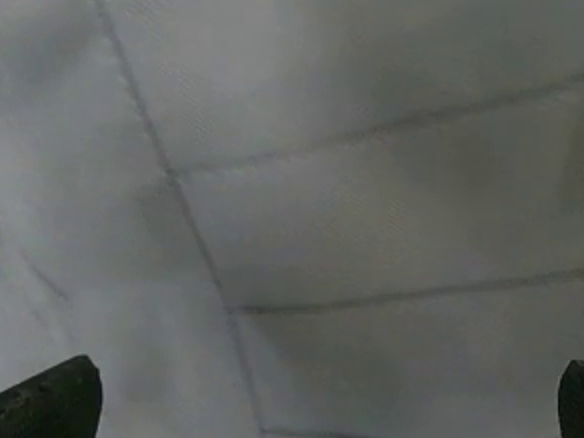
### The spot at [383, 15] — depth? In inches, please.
about 6.0 in

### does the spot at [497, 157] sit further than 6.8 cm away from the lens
yes

